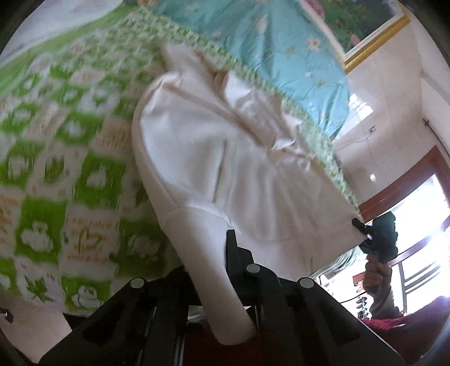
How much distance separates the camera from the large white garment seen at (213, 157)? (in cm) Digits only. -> 20.9
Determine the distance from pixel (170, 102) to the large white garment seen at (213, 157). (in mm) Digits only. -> 96
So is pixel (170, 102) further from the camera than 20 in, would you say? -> No.
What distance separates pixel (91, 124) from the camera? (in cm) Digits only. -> 12.3
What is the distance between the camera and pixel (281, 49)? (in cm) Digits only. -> 49.9
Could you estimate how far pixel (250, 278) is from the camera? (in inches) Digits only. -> 3.1
